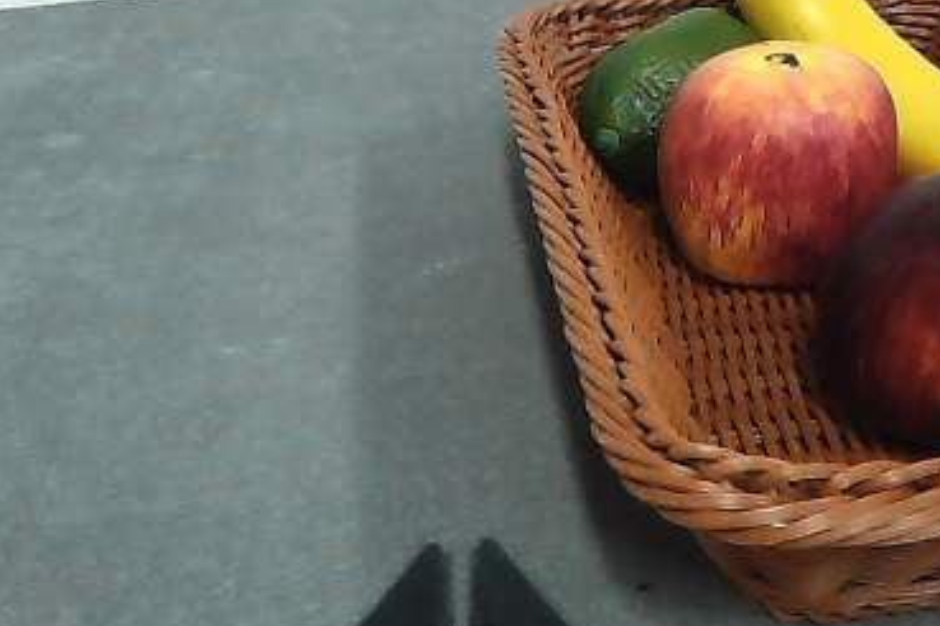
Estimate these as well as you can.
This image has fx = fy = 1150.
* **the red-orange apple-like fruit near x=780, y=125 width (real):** 66 mm
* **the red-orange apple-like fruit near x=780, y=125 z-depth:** 321 mm
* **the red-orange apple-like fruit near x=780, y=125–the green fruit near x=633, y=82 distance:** 80 mm
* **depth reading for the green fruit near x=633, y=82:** 391 mm
